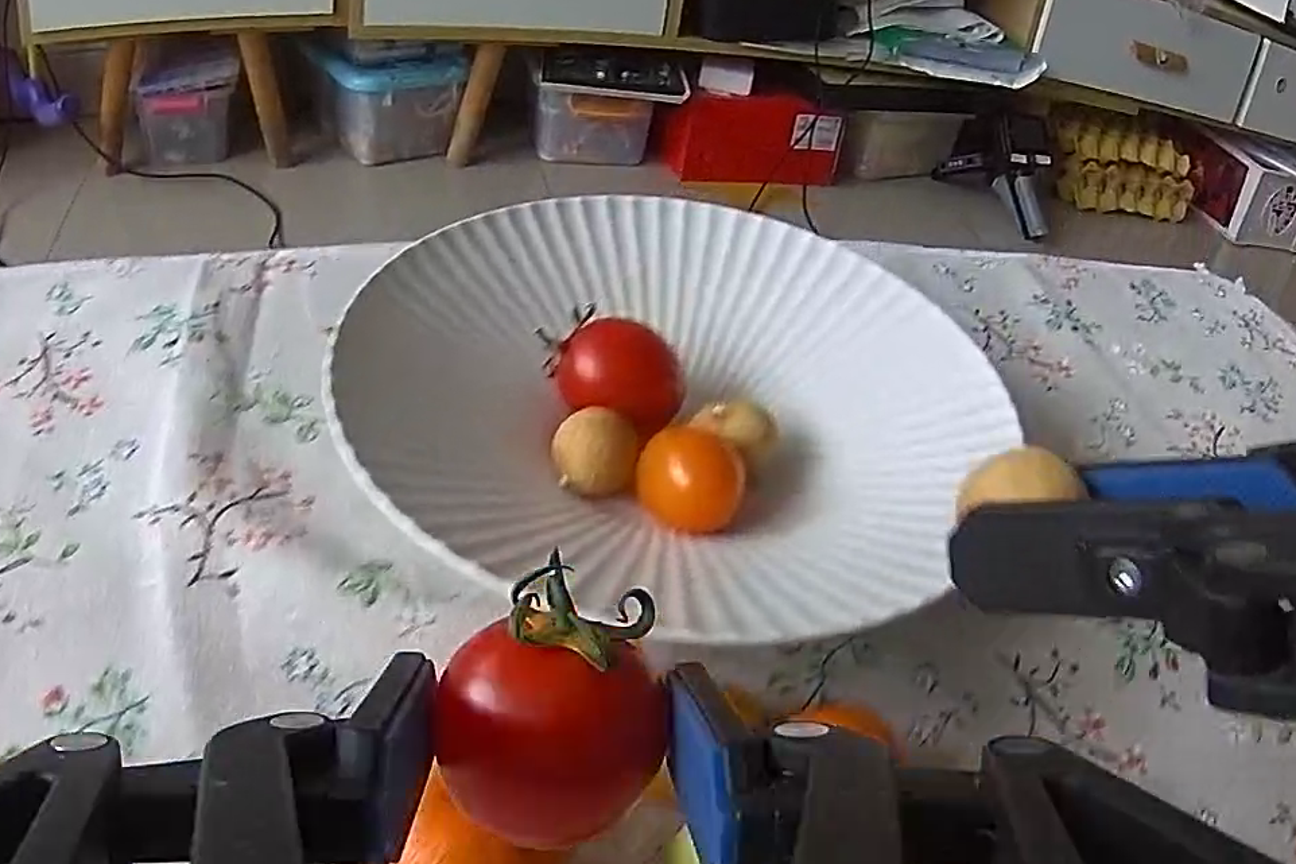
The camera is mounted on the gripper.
Camera-to-red cherry tomato at pixel x=551, y=716 range (inches)? Leave out the unit. 5.4
Does the orange cherry tomato at pixel x=694, y=479 measure less than 3in from side to side? yes
